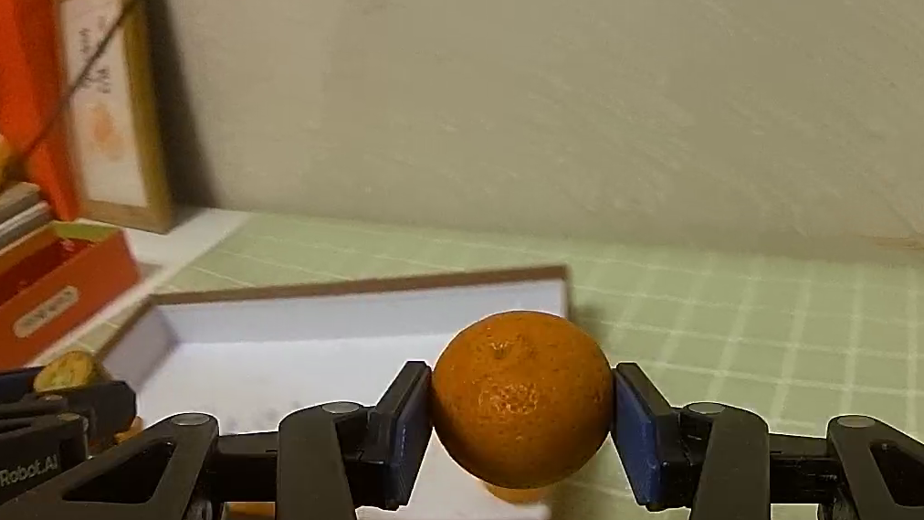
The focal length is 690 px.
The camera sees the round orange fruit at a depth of 11.7 cm.
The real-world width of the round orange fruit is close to 3.3 cm.
